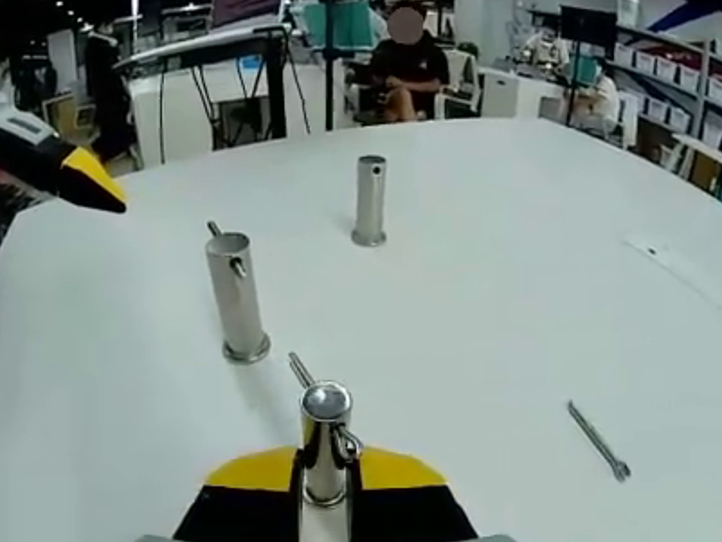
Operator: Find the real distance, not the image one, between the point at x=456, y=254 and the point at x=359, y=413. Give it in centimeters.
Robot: That's roughly 15.8 cm.
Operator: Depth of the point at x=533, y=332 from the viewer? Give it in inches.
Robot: 8.5 in from the camera.
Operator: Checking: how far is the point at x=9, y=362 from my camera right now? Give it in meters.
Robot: Roughly 0.157 m from the viewpoint.
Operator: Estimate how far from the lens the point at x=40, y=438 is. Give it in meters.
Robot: Somewhere near 0.124 m.
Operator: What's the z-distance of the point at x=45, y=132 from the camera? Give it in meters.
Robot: The point at x=45, y=132 sits about 0.158 m away.
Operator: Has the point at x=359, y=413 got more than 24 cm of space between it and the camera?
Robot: Nope.
